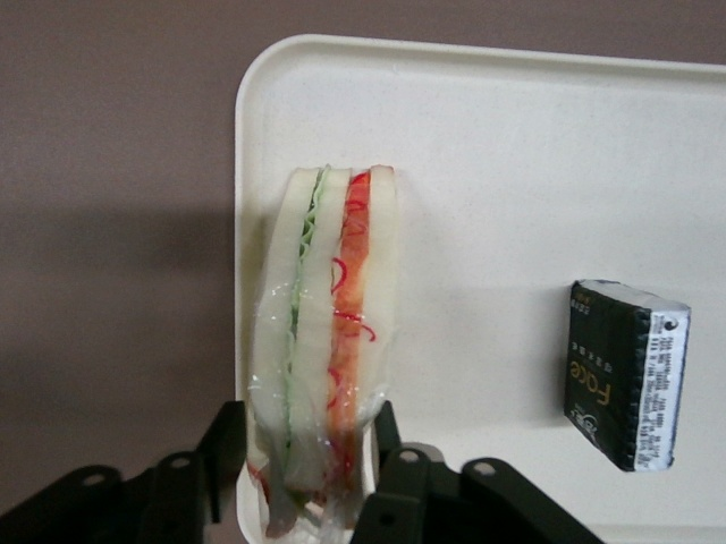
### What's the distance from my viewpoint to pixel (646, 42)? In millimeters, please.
Roughly 209mm from the viewpoint.

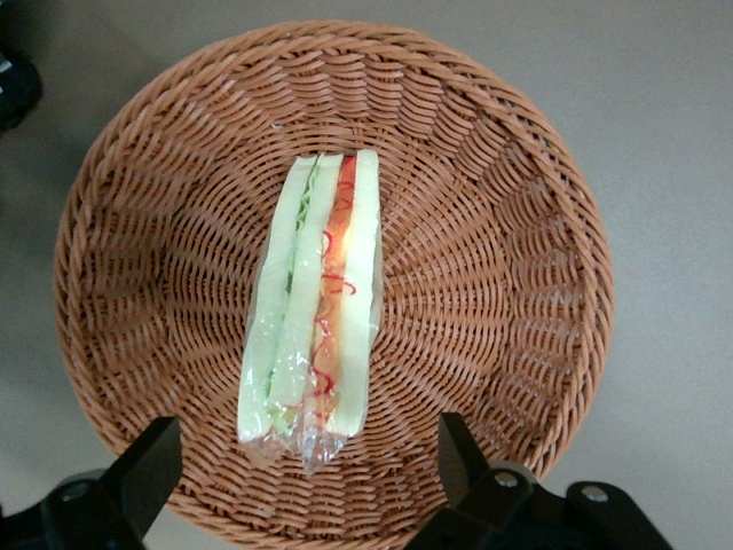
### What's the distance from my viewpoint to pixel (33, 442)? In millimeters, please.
Roughly 315mm from the viewpoint.

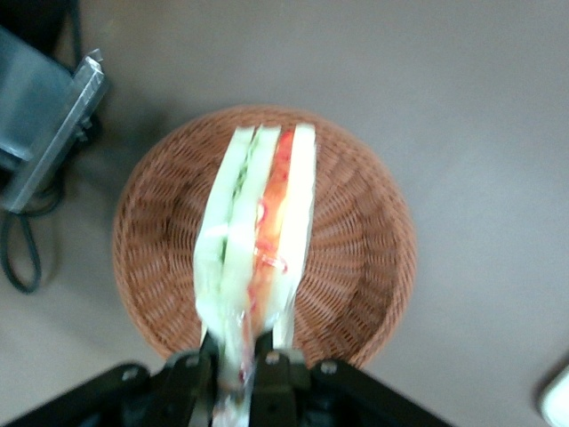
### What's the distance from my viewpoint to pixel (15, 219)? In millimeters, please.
Roughly 393mm from the viewpoint.

